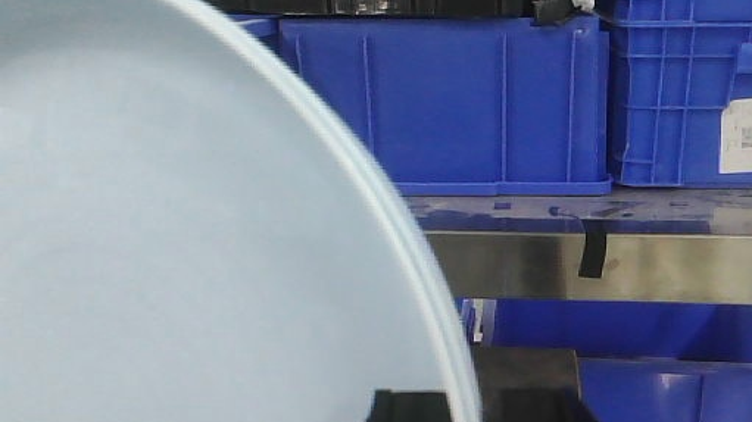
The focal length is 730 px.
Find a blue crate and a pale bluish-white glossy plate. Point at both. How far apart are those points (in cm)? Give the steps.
Blue crate: pixel (468, 106), depth ≈ 75.2 cm
Pale bluish-white glossy plate: pixel (221, 275), depth ≈ 14.2 cm
Gap in the image plane ≈ 15.7 cm
Depth gap = 75.2 − 14.2 = 61.0 cm
Distance = √(gap in the image plane² + depth gap²) = √(15.7² + 61.0²) = 63.0 cm
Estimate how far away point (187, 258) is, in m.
0.143
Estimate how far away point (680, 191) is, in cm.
76.5
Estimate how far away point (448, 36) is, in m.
0.733
